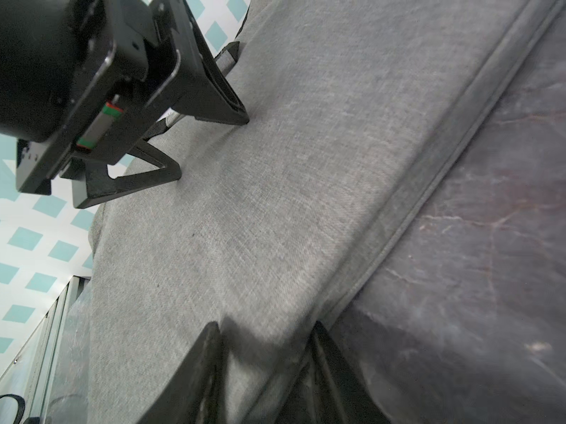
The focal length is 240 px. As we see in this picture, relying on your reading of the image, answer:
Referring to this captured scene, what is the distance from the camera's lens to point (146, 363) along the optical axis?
0.376ft

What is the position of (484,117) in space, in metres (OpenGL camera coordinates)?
(0.076, 0.033, -0.095)

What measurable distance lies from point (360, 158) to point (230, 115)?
0.270ft

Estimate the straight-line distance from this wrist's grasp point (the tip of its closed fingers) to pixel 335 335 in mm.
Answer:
28

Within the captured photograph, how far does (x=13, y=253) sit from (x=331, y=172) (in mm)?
511

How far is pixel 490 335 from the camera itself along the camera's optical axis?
3.03 inches

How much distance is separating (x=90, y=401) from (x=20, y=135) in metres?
0.13

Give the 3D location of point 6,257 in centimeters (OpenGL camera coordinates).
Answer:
(-43.0, -6.6, -34.0)

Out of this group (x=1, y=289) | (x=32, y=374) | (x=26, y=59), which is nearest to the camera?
(x=26, y=59)

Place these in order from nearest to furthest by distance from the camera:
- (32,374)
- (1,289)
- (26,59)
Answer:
1. (26,59)
2. (32,374)
3. (1,289)

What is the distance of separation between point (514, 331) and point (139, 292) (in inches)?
6.96

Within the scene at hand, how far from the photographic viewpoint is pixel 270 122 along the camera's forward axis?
0.14 metres

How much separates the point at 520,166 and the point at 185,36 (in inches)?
5.68

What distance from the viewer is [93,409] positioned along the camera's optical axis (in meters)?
0.12

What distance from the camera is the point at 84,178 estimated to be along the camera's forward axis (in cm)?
14.7

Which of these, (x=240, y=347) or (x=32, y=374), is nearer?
(x=240, y=347)

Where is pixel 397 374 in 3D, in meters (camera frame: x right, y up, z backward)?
(0.039, -0.052, -0.085)

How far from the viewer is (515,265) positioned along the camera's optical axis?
81 millimetres

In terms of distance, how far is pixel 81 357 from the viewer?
0.24 metres

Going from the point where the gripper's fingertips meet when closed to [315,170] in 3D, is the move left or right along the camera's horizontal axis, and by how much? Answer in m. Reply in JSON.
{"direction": "right", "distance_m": 0.019}

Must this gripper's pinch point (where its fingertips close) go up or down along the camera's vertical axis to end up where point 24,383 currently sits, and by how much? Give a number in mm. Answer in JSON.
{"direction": "down", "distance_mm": 175}

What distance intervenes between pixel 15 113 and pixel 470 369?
177mm

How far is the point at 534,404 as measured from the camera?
0.07m

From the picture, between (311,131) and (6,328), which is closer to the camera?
(311,131)

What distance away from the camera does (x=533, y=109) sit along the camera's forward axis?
0.310ft

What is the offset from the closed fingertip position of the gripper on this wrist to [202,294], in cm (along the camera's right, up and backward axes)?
(-3.2, 1.3, -1.4)

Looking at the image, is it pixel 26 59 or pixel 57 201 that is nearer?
pixel 26 59
